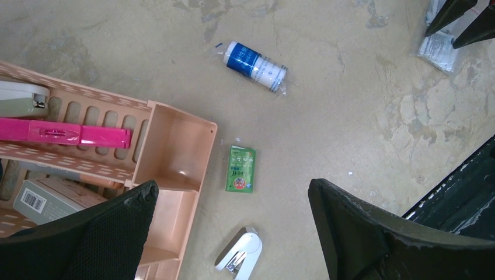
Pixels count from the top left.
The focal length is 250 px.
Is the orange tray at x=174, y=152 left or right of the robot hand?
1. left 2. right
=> 1
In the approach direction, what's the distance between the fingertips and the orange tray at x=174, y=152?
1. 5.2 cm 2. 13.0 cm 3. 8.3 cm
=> 2
